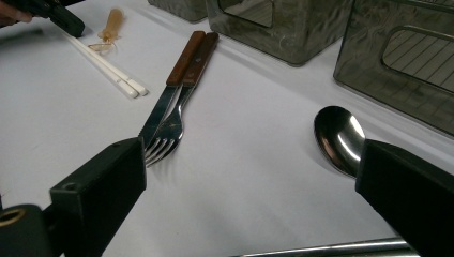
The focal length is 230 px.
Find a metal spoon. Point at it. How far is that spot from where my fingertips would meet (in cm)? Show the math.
Where the fingertips would meet: pixel (245, 142), depth ≈ 11.2 cm
Metal spoon: pixel (338, 135), depth ≈ 15.5 cm
Forward = object depth - fingertip depth = 15.5 - 11.2 = 4.3 cm
Right of the fingertips ≈ 6.6 cm
Down from the fingertips ≈ -0.2 cm
Total distance = √(forward² + right² + down²) = √(4.3² + 6.6² + (-0.2)²) = 7.9 cm
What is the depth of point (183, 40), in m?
0.31
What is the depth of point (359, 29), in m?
0.17
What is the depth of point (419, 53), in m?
0.22
